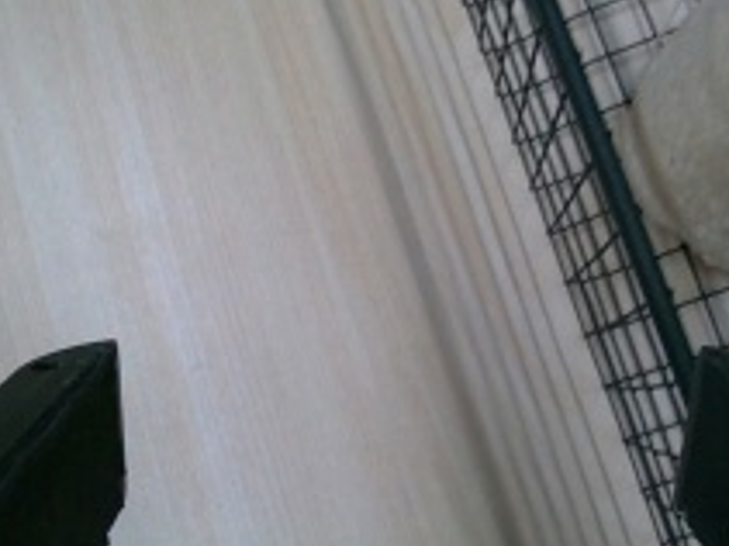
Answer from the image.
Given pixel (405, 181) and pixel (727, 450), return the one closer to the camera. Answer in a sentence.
Pixel (727, 450) is the nearer one.
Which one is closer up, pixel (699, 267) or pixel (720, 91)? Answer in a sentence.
Pixel (720, 91) is nearer.
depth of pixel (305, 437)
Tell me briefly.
Somewhere near 19.5 cm.
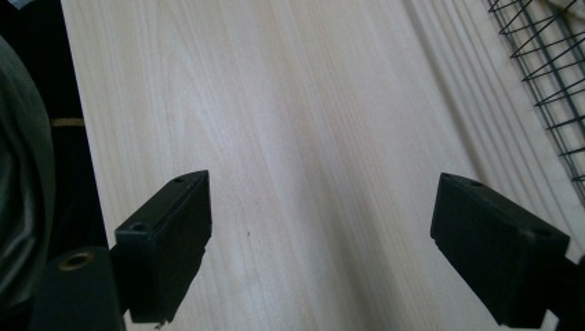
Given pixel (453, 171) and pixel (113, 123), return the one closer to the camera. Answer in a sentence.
Pixel (453, 171) is the nearer one.
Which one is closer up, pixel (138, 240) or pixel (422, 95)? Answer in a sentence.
Pixel (138, 240) is nearer.
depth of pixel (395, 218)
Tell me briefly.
Somewhere near 15.2 cm.
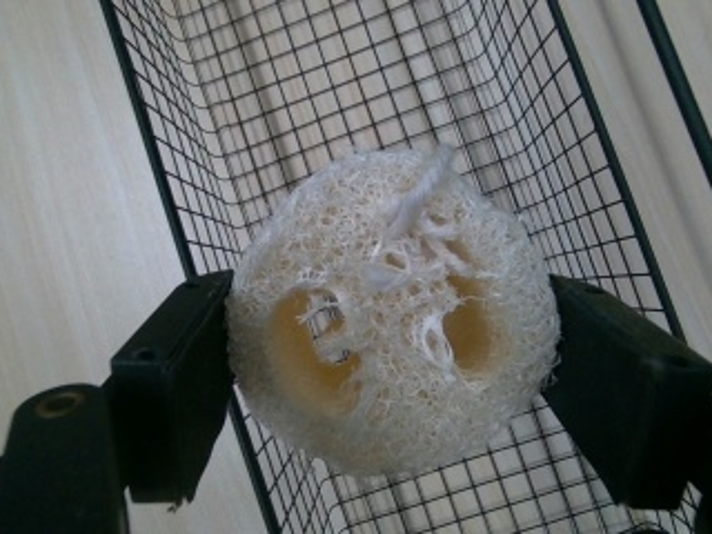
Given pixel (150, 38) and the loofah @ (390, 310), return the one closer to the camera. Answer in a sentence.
The loofah @ (390, 310) is the nearer one.
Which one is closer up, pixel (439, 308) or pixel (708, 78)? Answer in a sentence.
Pixel (439, 308) is nearer.
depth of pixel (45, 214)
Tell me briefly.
Somewhere near 25.2 cm.
